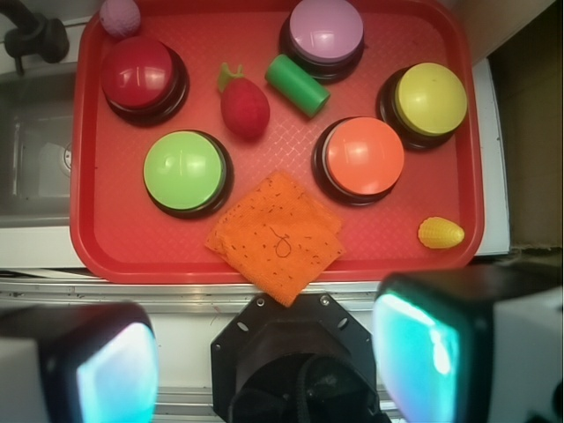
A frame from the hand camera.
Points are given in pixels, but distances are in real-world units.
pixel [312, 178] / pixel [17, 293] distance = 334 millimeters
pixel [98, 30] / pixel [345, 58] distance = 258 millimeters
pixel [155, 72] / pixel [126, 47] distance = 38 millimeters
sensor-to-pixel [312, 178] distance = 292 millimeters
pixel [17, 293] distance to camera = 286 millimeters
